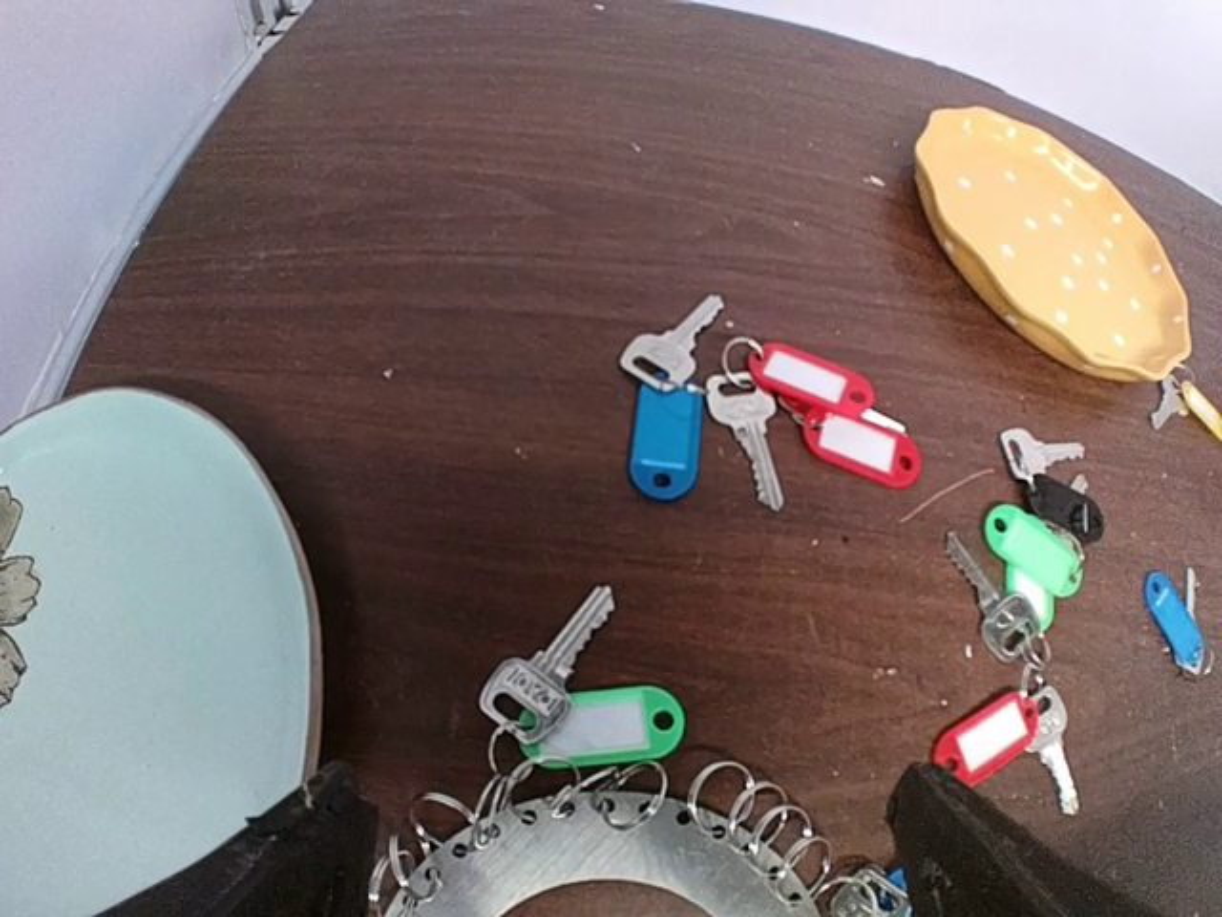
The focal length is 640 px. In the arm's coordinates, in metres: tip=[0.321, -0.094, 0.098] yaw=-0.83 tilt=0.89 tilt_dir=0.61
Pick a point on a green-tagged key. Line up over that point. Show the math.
Green-tagged key: pixel (617, 725)
Spot straight below the gripper: (594, 786)
Gap right in the image ~ 0.007 m
Gap up in the image ~ 0.018 m
Image right, in the arm's axes = (cos(yaw), sin(yaw)) = (cos(-0.83), sin(-0.83)) = (0.675, -0.738)
Image up, in the arm's axes = (-sin(yaw), cos(yaw)) = (0.738, 0.675)
Move = gap right * image right + gap up * image up = 0.007 * (0.675, -0.738) + 0.018 * (0.738, 0.675) = (0.018, 0.007) m
Goal = tip + move = (0.321, -0.094) + (0.018, 0.007) = (0.339, -0.087) m
Distance to move = sqrt(0.018**2 + 0.007**2) = 0.019 m
Lined up to begin with (within 0.02 m)? 0.019 < 0.02, so yes
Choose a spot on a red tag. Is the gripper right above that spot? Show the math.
Red tag: pixel (982, 744)
Spot straight below the gripper: (594, 786)
Gap right in the image ~ 0.134 m
Gap up in the image ~ 0.004 m
Image right, in the arm's axes = (cos(yaw), sin(yaw)) = (cos(-0.83), sin(-0.83)) = (0.675, -0.738)
Image up, in the arm's axes = (-sin(yaw), cos(yaw)) = (0.738, 0.675)
Move = gap right * image right + gap up * image up = 0.134 * (0.675, -0.738) + 0.004 * (0.738, 0.675) = (0.093, -0.096) m
Goal = tip + move = (0.321, -0.094) + (0.093, -0.096) = (0.414, -0.190) m
Distance to move = sqrt(0.093**2 + (-0.096)**2) = 0.134 m
Lined up (within 0.02 m)? 0.134 >= 0.02, so no
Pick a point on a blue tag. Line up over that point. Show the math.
Blue tag: pixel (663, 467)
Spot straight below the gripper: (594, 786)
Gap right in the image ~ 0.022 m
Gap up in the image ~ 0.101 m
Image right, in the arm's axes = (cos(yaw), sin(yaw)) = (cos(-0.83), sin(-0.83)) = (0.675, -0.738)
Image up, in the arm's axes = (-sin(yaw), cos(yaw)) = (0.738, 0.675)
Move = gap right * image right + gap up * image up = 0.022 * (0.675, -0.738) + 0.101 * (0.738, 0.675) = (0.089, 0.052) m
Goal = tip + move = (0.321, -0.094) + (0.089, 0.052) = (0.410, -0.042) m
Distance to move = sqrt(0.089**2 + 0.052**2) = 0.103 m
Lined up to begin with (within 0.02 m)? 0.103 >= 0.02, so no
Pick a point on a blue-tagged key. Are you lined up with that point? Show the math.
Blue-tagged key: pixel (1173, 612)
Spot straight below the gripper: (594, 786)
Gap right in the image ~ 0.259 m
Gap up in the image ~ 0.043 m
Image right, in the arm's axes = (cos(yaw), sin(yaw)) = (cos(-0.83), sin(-0.83)) = (0.675, -0.738)
Image up, in the arm's axes = (-sin(yaw), cos(yaw)) = (0.738, 0.675)
Move = gap right * image right + gap up * image up = 0.259 * (0.675, -0.738) + 0.043 * (0.738, 0.675) = (0.207, -0.162) m
Goal = tip + move = (0.321, -0.094) + (0.207, -0.162) = (0.528, -0.256) m
Distance to move = sqrt(0.207**2 + (-0.162)**2) = 0.263 m
Lined up (within 0.02 m)? 0.263 >= 0.02, so no
